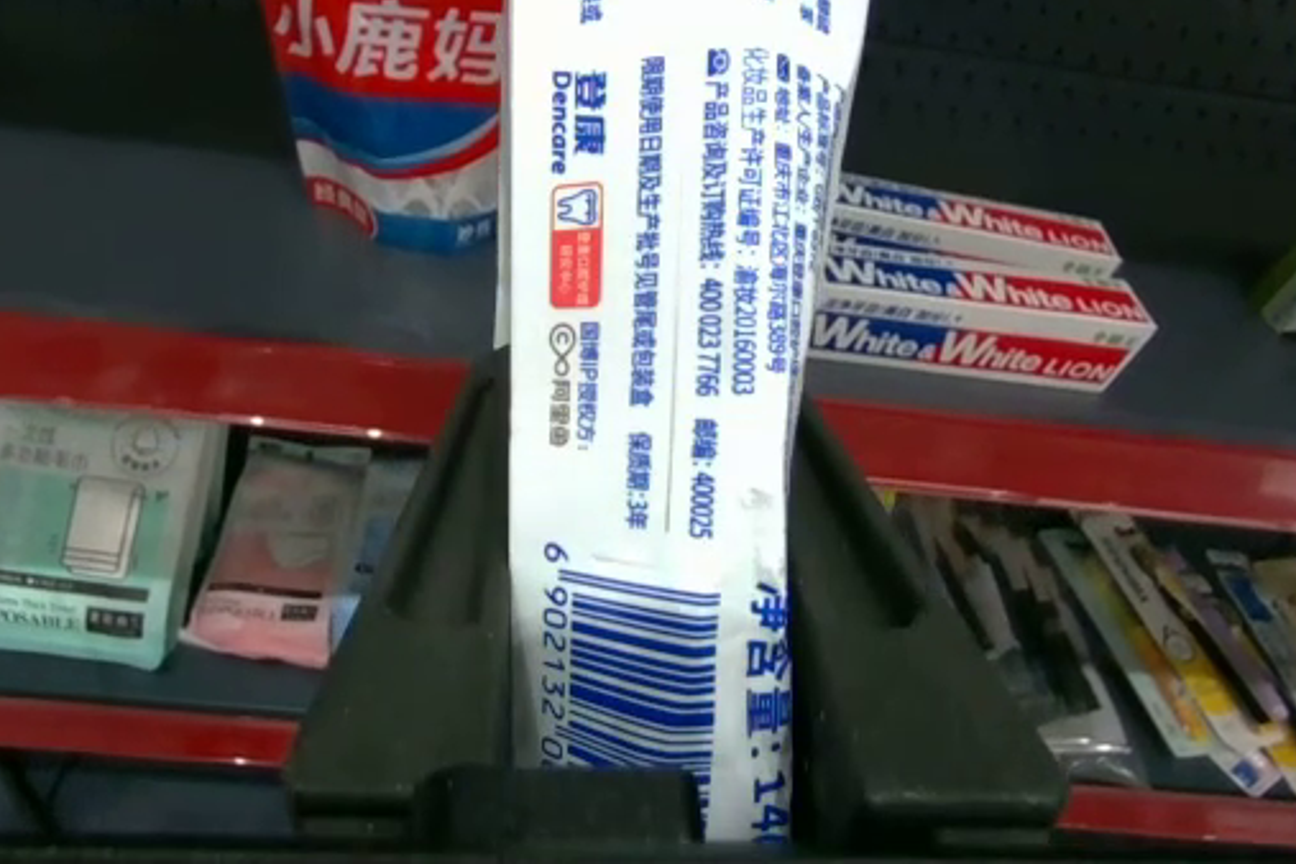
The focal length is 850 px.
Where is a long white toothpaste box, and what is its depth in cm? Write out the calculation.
Location: (929, 313)
Edges: (976, 376), (992, 267)
Span in pixels = √((992 - 976)² + (376 - 267)²) = 110 px
Physical span ≈ 5.1 cm
Depth = focal length × physical span / span in pixels = 850 × 5.1 / 110 = 39.4 cm
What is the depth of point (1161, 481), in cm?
39.6
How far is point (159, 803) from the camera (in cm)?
97.8
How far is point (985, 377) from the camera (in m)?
0.40
